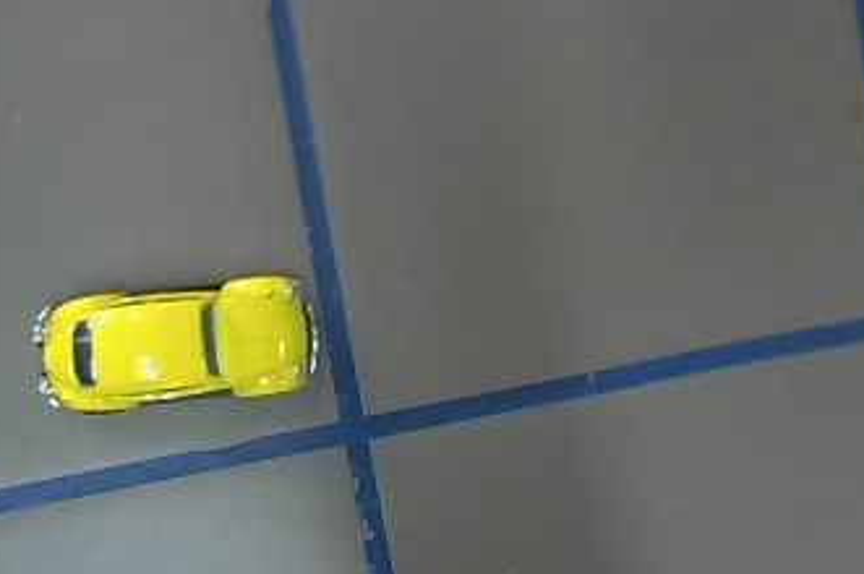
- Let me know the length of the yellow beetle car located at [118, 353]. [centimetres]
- Approximately 10.5 centimetres.
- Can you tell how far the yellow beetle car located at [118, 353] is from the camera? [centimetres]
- Approximately 45.0 centimetres.
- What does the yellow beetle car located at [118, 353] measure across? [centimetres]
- Approximately 4.0 centimetres.
